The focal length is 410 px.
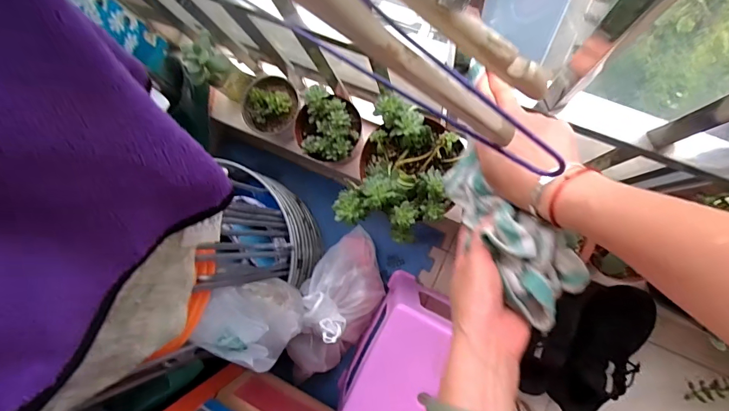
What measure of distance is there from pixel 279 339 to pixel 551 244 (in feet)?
1.323

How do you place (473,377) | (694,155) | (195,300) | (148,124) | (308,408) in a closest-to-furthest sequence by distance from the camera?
(148,124)
(473,377)
(694,155)
(195,300)
(308,408)

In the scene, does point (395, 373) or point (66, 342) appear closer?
point (66, 342)

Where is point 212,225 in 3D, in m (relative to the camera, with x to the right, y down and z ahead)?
(-0.106, 0.014, 0.285)

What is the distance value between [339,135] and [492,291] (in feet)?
1.377

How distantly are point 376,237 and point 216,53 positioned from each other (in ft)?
1.538

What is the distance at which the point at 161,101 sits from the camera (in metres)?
0.716

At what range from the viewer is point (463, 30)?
0.743ft

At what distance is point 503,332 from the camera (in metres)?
0.313

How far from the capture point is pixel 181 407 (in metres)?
0.608

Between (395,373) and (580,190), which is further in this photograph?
(395,373)

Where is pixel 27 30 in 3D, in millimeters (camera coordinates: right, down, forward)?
(-391, -203, 473)

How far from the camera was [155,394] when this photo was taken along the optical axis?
599mm

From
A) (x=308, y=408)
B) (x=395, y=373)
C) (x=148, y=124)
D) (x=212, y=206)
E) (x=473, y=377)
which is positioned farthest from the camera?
(x=308, y=408)

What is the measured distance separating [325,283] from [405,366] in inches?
7.72

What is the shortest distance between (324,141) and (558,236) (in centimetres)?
43.8

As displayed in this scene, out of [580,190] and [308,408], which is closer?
[580,190]

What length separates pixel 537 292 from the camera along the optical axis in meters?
0.321

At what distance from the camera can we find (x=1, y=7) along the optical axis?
1.469 feet

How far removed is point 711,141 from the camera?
382 mm

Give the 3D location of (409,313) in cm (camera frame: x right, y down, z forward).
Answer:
(7.2, 17.1, 64.7)

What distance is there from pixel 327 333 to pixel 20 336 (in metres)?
0.534

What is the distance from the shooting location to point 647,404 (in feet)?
2.564
